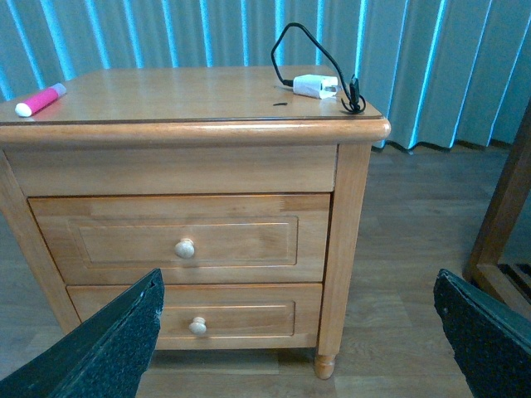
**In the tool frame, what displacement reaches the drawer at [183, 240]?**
117 mm to the left, 190 mm down and 277 mm forward

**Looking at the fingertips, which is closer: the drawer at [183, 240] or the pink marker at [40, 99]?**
the drawer

